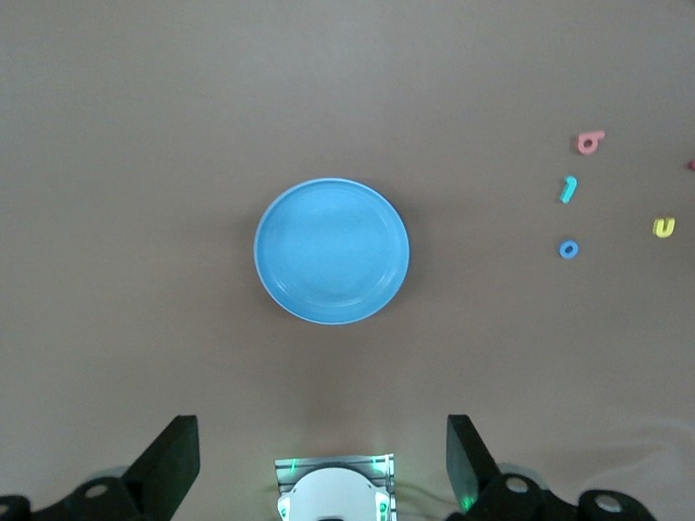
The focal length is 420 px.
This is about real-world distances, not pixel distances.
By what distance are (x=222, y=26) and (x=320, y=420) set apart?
555mm

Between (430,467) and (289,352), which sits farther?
(430,467)

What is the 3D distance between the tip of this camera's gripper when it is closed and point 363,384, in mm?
488

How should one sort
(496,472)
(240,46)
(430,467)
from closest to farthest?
1. (496,472)
2. (240,46)
3. (430,467)

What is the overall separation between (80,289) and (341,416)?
418mm

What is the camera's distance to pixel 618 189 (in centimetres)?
54.5

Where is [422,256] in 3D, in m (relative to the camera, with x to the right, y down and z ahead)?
(0.098, -0.012, 0.570)

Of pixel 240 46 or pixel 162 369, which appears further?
pixel 162 369

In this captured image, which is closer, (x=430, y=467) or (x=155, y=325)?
(x=155, y=325)

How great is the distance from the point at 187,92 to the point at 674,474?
0.962 metres

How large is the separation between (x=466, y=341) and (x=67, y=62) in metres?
0.618

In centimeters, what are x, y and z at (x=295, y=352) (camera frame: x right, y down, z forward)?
(-8.0, 12.7, 61.5)

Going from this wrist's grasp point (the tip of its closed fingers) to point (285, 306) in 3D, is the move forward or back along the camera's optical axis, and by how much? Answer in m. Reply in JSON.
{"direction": "forward", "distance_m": 0.396}

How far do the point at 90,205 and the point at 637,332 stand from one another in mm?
784

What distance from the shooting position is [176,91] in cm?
49.2

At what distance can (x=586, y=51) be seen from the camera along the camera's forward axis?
0.488m

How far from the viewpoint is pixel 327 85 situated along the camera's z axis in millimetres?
495

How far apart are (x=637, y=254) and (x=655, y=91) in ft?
0.690

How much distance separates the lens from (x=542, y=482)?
2.337 ft

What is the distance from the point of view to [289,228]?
21.50 inches

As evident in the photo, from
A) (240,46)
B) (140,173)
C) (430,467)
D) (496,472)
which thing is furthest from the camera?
(430,467)

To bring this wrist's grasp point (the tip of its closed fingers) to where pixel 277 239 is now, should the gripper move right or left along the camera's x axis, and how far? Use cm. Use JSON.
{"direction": "left", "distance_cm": 8.5}

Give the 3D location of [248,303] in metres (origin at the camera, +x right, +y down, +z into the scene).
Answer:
(-0.143, 0.053, 0.587)

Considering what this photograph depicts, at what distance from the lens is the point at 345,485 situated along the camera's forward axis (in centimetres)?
66.4

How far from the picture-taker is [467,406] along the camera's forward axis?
0.656 m

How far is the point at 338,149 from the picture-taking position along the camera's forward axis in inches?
20.49

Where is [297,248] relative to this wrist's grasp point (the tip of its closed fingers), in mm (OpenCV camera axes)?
(-61, -85, 391)
